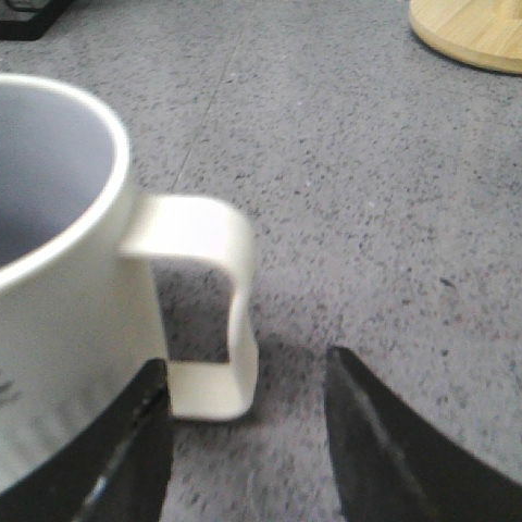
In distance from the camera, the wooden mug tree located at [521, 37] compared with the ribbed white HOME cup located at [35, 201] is farther.
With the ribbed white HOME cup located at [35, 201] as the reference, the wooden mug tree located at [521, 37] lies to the right in the picture.
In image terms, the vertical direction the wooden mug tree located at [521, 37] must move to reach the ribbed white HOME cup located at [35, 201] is down.
